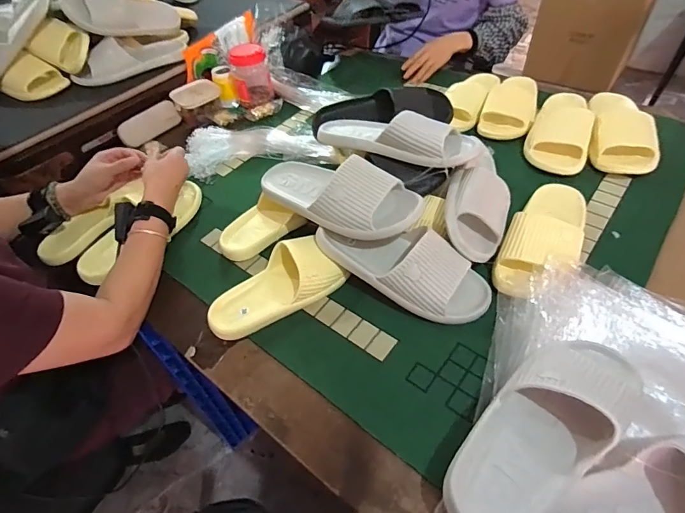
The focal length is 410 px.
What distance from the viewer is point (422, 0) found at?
3.598 ft

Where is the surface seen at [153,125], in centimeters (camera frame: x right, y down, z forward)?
(-44.3, -30.7, 94.4)

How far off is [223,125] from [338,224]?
517 millimetres

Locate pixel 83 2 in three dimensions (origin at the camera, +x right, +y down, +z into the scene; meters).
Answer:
(-0.571, -0.559, 0.881)

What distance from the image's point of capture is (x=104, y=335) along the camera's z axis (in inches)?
22.11

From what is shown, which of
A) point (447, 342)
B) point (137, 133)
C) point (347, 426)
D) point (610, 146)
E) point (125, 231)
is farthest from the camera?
point (137, 133)

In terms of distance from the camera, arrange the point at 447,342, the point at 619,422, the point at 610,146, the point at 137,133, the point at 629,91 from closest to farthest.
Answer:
the point at 619,422
the point at 447,342
the point at 610,146
the point at 137,133
the point at 629,91

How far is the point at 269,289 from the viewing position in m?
0.629

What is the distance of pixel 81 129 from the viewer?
86.6cm

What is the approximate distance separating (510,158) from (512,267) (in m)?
0.309

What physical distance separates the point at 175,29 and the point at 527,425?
3.628 feet

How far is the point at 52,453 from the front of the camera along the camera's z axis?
632 millimetres

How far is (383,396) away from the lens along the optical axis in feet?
1.702

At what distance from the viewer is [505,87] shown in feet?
2.879

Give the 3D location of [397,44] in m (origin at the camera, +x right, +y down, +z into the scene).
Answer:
(0.157, -0.612, 1.197)

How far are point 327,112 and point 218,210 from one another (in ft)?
0.927

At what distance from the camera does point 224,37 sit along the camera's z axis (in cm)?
99.3

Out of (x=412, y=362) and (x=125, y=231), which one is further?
(x=125, y=231)

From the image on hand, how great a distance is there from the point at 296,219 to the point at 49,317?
37.7 centimetres

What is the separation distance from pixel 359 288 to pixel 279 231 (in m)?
0.173

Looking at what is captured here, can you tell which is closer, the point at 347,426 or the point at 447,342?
the point at 347,426

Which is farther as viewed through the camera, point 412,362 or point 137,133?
point 137,133

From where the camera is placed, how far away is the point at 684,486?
1.325 feet
